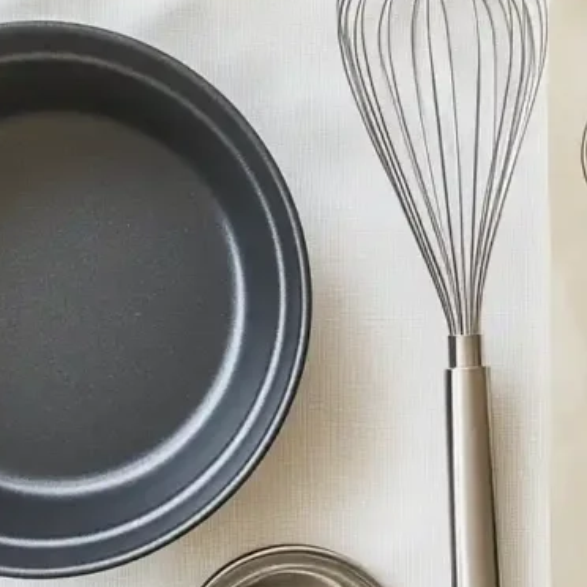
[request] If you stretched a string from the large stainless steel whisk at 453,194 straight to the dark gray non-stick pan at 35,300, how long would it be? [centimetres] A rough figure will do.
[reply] 16 cm.
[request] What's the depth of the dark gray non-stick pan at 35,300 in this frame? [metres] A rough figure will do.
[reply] 0.73 m.
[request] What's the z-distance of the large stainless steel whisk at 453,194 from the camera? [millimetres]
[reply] 750 mm.
